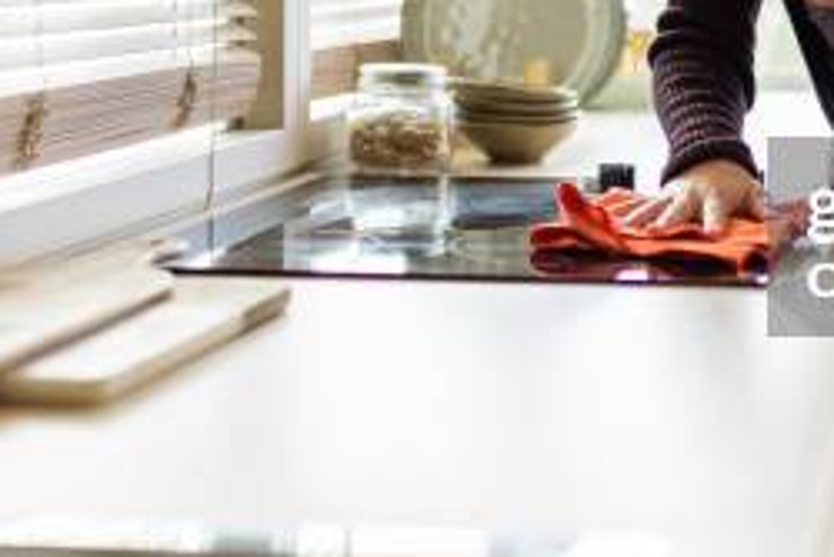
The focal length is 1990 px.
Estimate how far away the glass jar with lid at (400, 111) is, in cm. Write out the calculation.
Edges: (400, 61), (400, 174)
True size ≈ 12.5 cm
Size in pixels = 174 − 61 = 113 px
Distance from the camera = focal length × true size / size in pixels = 1990 × 12.5 / 113 = 220.1 cm
